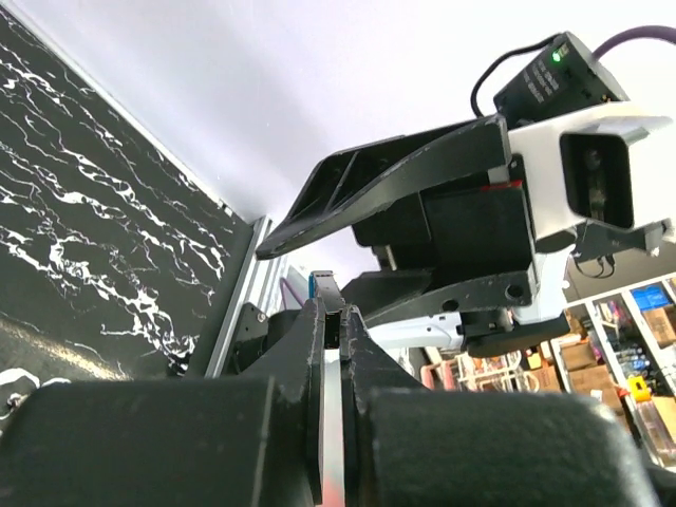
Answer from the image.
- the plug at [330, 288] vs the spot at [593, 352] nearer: the plug at [330, 288]
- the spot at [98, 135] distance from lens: 57cm
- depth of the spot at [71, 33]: 58cm
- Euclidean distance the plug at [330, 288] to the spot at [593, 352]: 393cm
